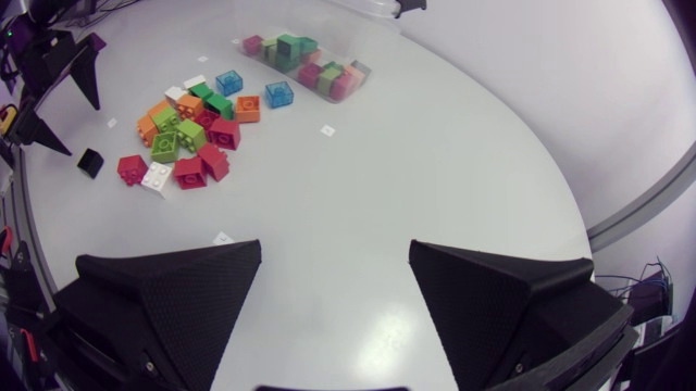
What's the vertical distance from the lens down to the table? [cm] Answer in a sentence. The lens's height over the table is 24.7 centimetres.
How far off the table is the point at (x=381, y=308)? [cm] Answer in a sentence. Relative to the table, the height of the point at (x=381, y=308) is 0.0 centimetres.
